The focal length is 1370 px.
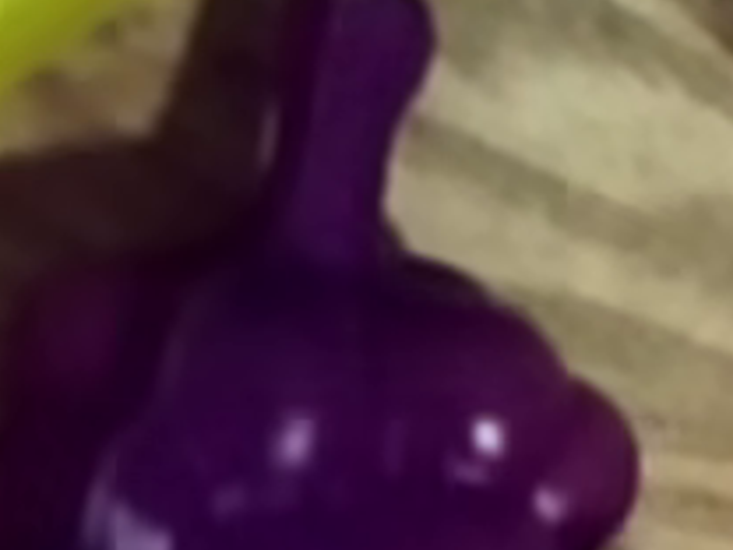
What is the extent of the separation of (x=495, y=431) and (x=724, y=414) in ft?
0.215

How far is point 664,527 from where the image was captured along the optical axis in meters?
0.166

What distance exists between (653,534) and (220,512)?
8.2 cm

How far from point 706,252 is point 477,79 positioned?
35mm

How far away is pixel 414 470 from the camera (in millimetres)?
106

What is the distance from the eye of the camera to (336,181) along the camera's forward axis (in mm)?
114

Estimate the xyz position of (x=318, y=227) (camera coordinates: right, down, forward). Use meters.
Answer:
(-0.004, -0.004, 0.113)

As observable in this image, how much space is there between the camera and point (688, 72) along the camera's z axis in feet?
0.495

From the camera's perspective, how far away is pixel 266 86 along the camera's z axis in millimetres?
140

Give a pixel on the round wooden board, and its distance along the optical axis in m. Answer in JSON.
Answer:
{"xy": [685, 202], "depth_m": 0.155}

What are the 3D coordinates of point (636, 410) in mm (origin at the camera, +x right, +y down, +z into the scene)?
(32, 16, 161)

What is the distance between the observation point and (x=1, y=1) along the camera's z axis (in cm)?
9.6

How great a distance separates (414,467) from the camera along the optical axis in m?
0.106

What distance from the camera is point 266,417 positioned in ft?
0.333
